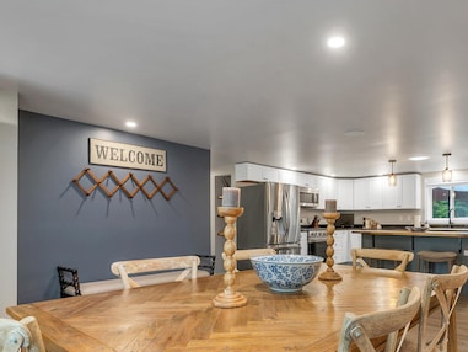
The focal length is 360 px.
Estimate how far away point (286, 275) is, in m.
1.565
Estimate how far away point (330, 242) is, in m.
2.014
